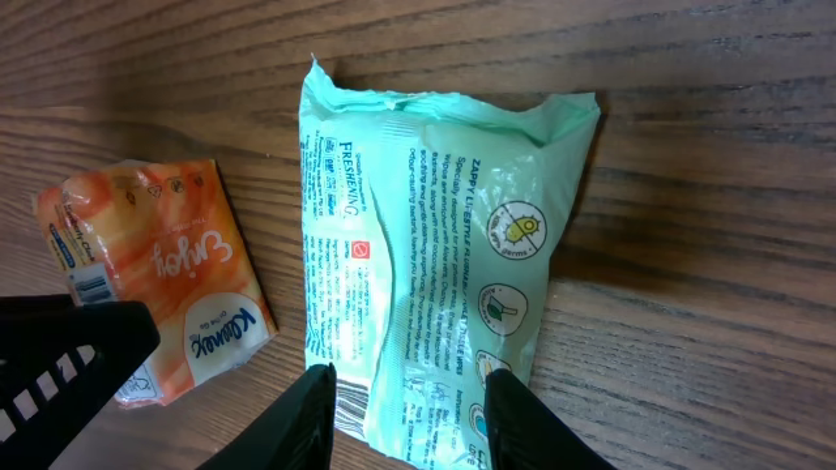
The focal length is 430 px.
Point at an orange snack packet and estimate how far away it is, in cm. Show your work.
Location: (137, 222)
Edge pixels: (115, 167), (207, 377)
Apparent span = √((207 − 115)² + (377 − 167)²) = 229 px
Actual span ≈ 7.4 cm
Distance = focal length × actual span / apparent span = 430 × 7.4 / 229 = 13.9 cm
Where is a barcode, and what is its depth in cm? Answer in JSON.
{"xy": [353, 392], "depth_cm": 13.8}
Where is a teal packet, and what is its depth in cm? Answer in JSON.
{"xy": [442, 174], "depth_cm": 9.5}
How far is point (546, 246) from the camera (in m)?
0.09
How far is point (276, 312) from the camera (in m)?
0.17
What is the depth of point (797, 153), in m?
0.09
